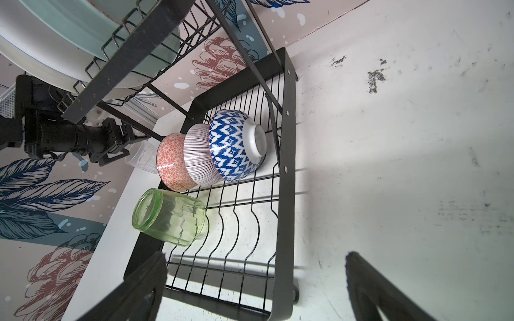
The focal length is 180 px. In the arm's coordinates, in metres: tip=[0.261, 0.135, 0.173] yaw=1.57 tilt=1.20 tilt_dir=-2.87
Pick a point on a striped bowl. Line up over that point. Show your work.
Striped bowl: pixel (202, 171)
Going straight down, the gripper lands at: (336, 281)
Offset right in the image ~ -0.155 m
Offset up in the image ~ 0.149 m
Image right, in the arm's axes = (cos(yaw), sin(yaw)) = (cos(1.57), sin(1.57)) = (0.001, 1.000)
Image up, in the arm's axes = (-sin(yaw), cos(yaw)) = (-1.000, 0.001)
Move = offset right * image right + offset up * image up = -0.155 * (0.001, 1.000) + 0.149 * (-1.000, 0.001) = (-0.149, -0.155) m
Target = tip + move = (0.261, 0.135) + (-0.149, -0.155) = (0.112, -0.020) m
Length of the move = sqrt((-0.149)**2 + (-0.155)**2) = 0.215 m
Lined up to begin with (within 0.02 m)? 0.215 >= 0.02, so no
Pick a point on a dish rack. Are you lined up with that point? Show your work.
Dish rack: pixel (231, 273)
Going straight down, the gripper lands at: (336, 281)
Offset right in the image ~ -0.139 m
Offset up in the image ~ 0.016 m
Image right, in the arm's axes = (cos(yaw), sin(yaw)) = (cos(1.57), sin(1.57)) = (0.001, 1.000)
Image up, in the arm's axes = (-sin(yaw), cos(yaw)) = (-1.000, 0.001)
Move = offset right * image right + offset up * image up = -0.139 * (0.001, 1.000) + 0.016 * (-1.000, 0.001) = (-0.016, -0.139) m
Target = tip + move = (0.261, 0.135) + (-0.016, -0.139) = (0.245, -0.004) m
Length of the move = sqrt((-0.016)**2 + (-0.139)**2) = 0.140 m
Lined up (within 0.02 m)? 0.140 >= 0.02, so no
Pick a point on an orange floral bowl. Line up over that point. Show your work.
Orange floral bowl: pixel (172, 169)
Going straight down, the gripper lands at: (336, 281)
Offset right in the image ~ -0.219 m
Offset up in the image ~ 0.166 m
Image right, in the arm's axes = (cos(yaw), sin(yaw)) = (cos(1.57), sin(1.57)) = (0.001, 1.000)
Image up, in the arm's axes = (-sin(yaw), cos(yaw)) = (-1.000, 0.001)
Move = offset right * image right + offset up * image up = -0.219 * (0.001, 1.000) + 0.166 * (-1.000, 0.001) = (-0.166, -0.219) m
Target = tip + move = (0.261, 0.135) + (-0.166, -0.219) = (0.095, -0.084) m
Length of the move = sqrt((-0.166)**2 + (-0.219)**2) = 0.275 m
Lined up to begin with (within 0.02 m)? 0.275 >= 0.02, so no
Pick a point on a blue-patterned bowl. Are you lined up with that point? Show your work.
Blue-patterned bowl: pixel (236, 136)
Going straight down, the gripper lands at: (336, 281)
Offset right in the image ~ -0.068 m
Offset up in the image ~ 0.161 m
Image right, in the arm's axes = (cos(yaw), sin(yaw)) = (cos(1.57), sin(1.57)) = (0.001, 1.000)
Image up, in the arm's axes = (-sin(yaw), cos(yaw)) = (-1.000, 0.001)
Move = offset right * image right + offset up * image up = -0.068 * (0.001, 1.000) + 0.161 * (-1.000, 0.001) = (-0.161, -0.068) m
Target = tip + move = (0.261, 0.135) + (-0.161, -0.068) = (0.100, 0.067) m
Length of the move = sqrt((-0.161)**2 + (-0.068)**2) = 0.175 m
Lined up (within 0.02 m)? 0.175 >= 0.02, so no
